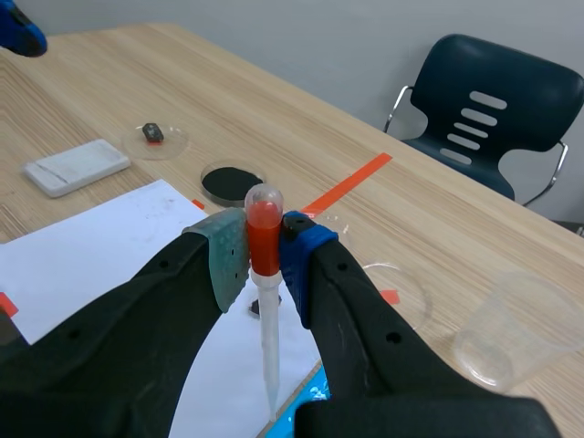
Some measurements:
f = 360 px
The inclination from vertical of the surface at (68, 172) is 87 degrees.
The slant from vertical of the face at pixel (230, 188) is 87 degrees.
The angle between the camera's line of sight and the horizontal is 43 degrees.
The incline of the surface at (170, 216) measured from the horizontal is 1 degree.
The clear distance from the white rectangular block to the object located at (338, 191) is 23.2 cm.
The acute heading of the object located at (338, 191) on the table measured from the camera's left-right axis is 50 degrees.
